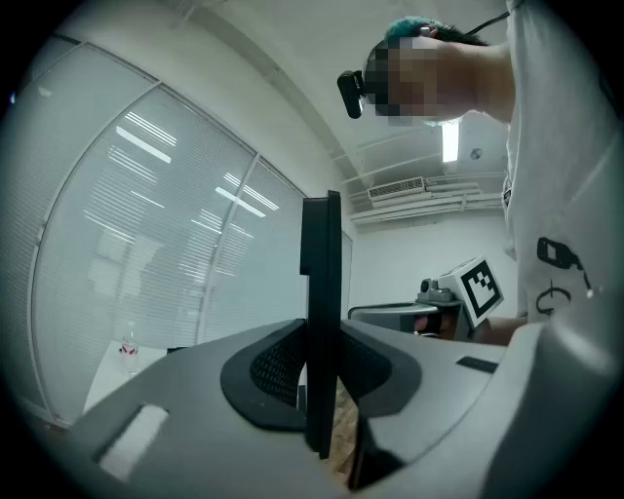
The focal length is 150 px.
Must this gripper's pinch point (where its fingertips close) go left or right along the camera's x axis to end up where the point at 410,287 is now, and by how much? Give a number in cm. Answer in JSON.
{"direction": "right", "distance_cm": 144.2}

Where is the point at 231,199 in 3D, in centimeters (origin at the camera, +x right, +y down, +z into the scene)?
(-59.7, -36.0, 96.5)

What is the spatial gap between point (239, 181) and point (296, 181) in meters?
0.676

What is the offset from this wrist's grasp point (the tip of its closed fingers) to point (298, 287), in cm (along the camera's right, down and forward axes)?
(-15.2, 34.1, 131.7)

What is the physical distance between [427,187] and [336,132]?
159.3 cm

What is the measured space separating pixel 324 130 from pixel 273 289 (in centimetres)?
225.9

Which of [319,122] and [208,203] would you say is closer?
[208,203]

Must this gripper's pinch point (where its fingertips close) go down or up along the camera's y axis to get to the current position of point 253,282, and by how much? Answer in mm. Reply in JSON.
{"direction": "down", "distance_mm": 204}

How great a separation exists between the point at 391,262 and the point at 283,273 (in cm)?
178.5

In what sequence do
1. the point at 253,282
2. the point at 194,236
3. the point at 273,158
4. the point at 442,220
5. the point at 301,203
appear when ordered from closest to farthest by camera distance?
the point at 194,236 → the point at 253,282 → the point at 273,158 → the point at 301,203 → the point at 442,220

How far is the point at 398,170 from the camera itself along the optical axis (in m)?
2.120

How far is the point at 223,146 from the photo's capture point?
90.2cm

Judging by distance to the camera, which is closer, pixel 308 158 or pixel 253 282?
pixel 253 282

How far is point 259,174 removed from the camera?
1180 millimetres

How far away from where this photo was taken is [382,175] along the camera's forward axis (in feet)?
7.597

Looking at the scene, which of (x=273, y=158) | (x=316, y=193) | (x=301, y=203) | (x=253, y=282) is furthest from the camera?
(x=316, y=193)

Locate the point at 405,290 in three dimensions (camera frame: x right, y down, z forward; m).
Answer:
(1.363, 0.634, 1.938)

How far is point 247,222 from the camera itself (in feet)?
3.486

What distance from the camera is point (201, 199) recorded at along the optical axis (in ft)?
2.598

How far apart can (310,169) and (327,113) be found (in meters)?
0.797

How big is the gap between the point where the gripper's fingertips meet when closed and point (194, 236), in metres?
0.989

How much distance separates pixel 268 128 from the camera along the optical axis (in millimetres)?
1238

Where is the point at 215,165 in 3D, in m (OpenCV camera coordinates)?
(-0.701, -0.601, 0.862)

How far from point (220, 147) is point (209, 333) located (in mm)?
1327

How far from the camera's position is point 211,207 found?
33.28 inches

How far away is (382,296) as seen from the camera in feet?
6.754
